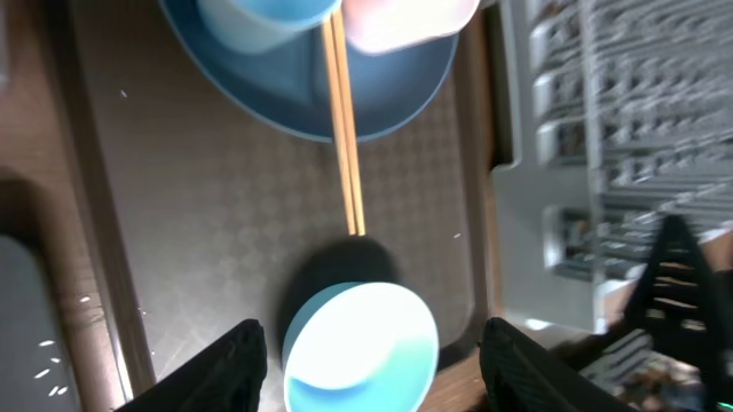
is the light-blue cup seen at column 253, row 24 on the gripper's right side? no
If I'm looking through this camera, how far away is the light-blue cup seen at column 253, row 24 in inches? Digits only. 7.2
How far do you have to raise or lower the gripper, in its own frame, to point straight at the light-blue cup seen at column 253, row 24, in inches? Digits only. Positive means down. -2.9
